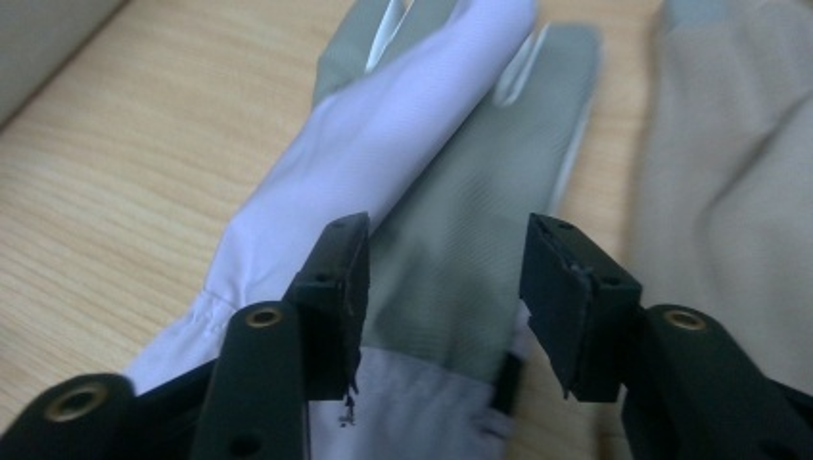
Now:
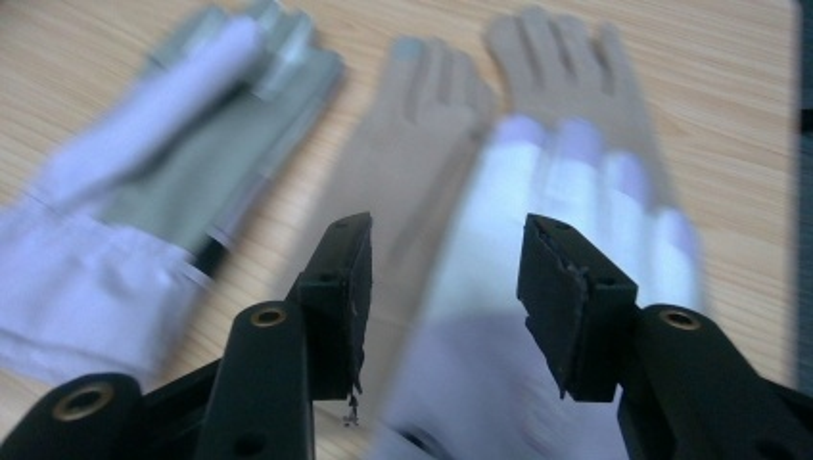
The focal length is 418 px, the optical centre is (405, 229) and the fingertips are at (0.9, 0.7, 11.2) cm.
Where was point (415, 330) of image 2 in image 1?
out of view
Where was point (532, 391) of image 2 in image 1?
out of view
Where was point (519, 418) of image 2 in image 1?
out of view
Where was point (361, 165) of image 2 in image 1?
[681, 196]
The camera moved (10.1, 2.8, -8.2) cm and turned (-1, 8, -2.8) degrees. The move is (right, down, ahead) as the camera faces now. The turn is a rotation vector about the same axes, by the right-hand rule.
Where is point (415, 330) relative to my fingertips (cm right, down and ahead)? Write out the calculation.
In image 1: out of view, so can't triangulate
Estimated depth ≈ 16.6 cm
Right of the camera = (x - centre x) * depth / focal length = (415 - 405) * 16.6 / 418 = 0.4 cm
Down from the camera = (y - centre y) * depth / focal length = (330 - 229) * 16.6 / 418 = 4.0 cm
From the fingertips = (right, down, depth) - fingertips = (0.4, 4.0, 16.6) - (0.9, 0.7, 11.2) = (-0.5, 3.3, 5.4) cm
Between the fingers? no
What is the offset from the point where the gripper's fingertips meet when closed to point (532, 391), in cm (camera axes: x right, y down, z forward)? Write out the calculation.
In image 1: out of view, so can't triangulate
Estimated depth ≈ 15.0 cm
Right of the camera = (x - centre x) * depth / focal length = (532 - 405) * 15.0 / 418 = 4.6 cm
Down from the camera = (y - centre y) * depth / focal length = (391 - 229) * 15.0 / 418 = 5.8 cm
From the fingertips = (right, down, depth) - fingertips = (4.6, 5.8, 15.0) - (0.9, 0.7, 11.2) = (3.7, 5.1, 3.8) cm
Between the fingers? no
